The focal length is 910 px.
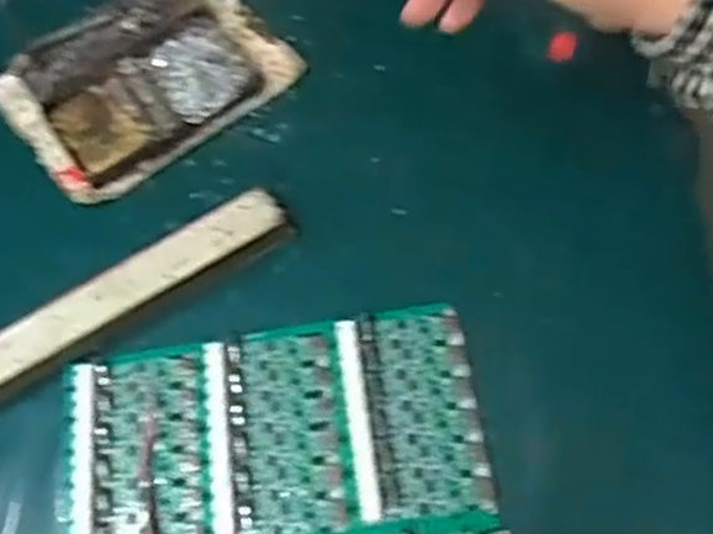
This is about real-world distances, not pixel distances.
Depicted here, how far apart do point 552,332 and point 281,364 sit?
12.8 centimetres

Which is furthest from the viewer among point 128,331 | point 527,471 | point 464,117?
point 464,117

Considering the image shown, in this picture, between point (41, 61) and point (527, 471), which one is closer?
point (527, 471)

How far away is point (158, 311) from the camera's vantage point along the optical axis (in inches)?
17.47

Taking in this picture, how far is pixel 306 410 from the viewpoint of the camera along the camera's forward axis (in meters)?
0.410

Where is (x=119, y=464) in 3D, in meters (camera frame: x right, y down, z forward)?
(-0.108, 0.089, 0.405)

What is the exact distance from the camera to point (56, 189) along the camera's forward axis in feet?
1.620

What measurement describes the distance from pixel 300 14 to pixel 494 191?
168 mm

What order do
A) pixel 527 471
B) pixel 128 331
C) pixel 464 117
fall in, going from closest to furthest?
pixel 527 471 → pixel 128 331 → pixel 464 117

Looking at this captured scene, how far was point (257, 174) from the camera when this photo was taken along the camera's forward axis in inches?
19.13

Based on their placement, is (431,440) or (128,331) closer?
(431,440)

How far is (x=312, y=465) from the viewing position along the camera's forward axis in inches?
15.60

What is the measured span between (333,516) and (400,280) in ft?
0.402

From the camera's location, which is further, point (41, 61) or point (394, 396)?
point (41, 61)

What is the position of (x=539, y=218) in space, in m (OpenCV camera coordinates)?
(0.090, -0.023, 0.453)

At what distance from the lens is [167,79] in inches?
20.26

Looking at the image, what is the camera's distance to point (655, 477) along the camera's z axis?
387 millimetres

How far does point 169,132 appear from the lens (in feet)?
1.618

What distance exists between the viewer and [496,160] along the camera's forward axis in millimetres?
476

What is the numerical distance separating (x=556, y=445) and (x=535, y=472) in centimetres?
1.7

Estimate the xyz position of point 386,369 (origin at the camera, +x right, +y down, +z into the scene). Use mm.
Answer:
(14, 47, 417)

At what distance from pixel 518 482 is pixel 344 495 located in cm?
7.5

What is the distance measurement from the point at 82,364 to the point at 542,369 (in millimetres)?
217
